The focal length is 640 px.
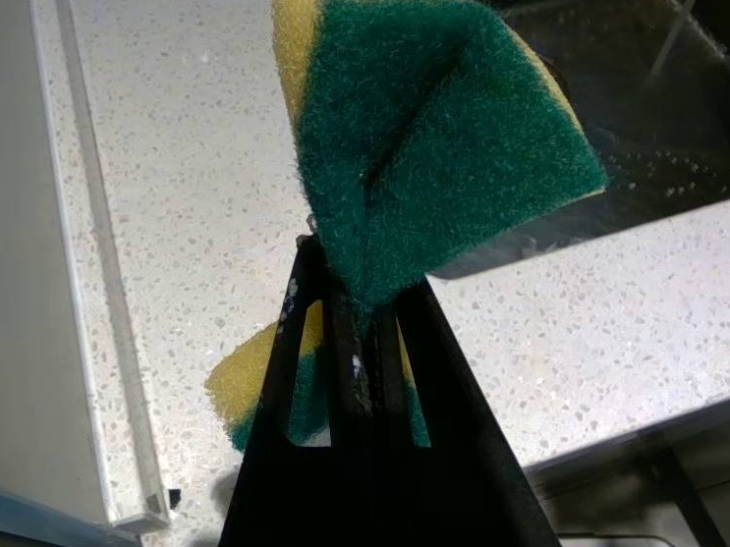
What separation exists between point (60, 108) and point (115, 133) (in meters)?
0.051

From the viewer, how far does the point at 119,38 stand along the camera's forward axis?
411 mm

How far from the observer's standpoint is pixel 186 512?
0.281m

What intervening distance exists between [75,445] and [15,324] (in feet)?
0.173

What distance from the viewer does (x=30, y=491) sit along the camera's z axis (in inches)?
7.14

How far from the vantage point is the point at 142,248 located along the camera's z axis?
13.56 inches

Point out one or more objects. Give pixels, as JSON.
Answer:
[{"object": "green-and-yellow scrubbing sponge", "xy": [432, 120]}]

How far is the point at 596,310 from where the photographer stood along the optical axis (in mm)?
348

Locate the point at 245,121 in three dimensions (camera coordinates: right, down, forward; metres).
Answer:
(-0.076, -0.095, 0.394)

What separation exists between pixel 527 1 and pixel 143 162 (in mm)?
563

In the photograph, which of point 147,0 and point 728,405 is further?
point 147,0

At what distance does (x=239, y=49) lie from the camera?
1.379ft

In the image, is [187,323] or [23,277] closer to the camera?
[23,277]

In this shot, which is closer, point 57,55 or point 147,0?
point 57,55

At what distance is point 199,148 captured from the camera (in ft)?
1.245

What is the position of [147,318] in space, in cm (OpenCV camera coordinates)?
(-11.5, 2.4, 32.7)

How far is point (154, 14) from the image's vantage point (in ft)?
1.393

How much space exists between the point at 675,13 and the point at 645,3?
0.036 metres
